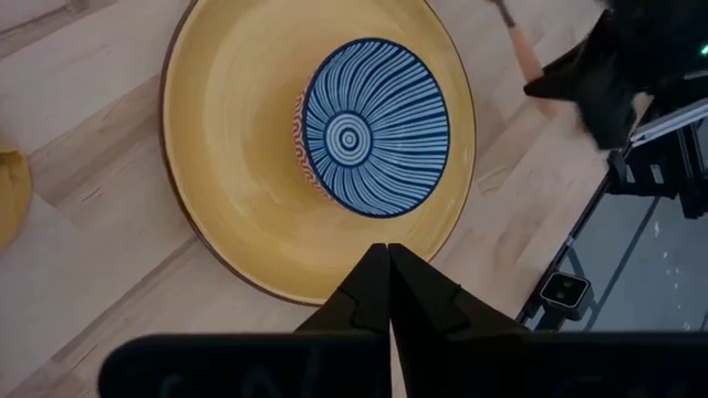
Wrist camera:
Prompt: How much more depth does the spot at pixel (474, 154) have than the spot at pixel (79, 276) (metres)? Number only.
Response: 0.141

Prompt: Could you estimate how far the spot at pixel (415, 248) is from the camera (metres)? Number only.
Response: 0.326

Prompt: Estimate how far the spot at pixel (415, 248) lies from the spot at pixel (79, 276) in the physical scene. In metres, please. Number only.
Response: 0.246

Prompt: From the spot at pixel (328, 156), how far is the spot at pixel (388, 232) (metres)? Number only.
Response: 0.091

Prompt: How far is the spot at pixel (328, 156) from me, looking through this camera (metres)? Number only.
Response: 0.276

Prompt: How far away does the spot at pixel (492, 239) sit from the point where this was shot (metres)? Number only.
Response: 0.410

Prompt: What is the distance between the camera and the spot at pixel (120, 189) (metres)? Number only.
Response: 0.217

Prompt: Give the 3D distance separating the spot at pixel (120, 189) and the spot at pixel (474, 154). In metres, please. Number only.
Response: 0.293

